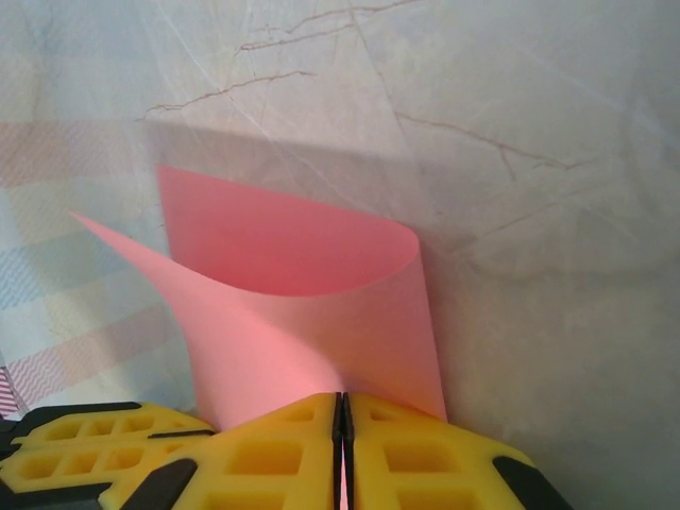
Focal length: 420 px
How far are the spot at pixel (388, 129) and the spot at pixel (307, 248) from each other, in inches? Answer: 1.3 inches
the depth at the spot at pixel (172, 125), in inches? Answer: 4.3 inches
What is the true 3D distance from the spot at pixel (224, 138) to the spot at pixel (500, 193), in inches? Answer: 2.5 inches
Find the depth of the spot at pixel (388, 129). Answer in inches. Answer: 2.7 inches
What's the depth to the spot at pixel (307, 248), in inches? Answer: 3.5 inches
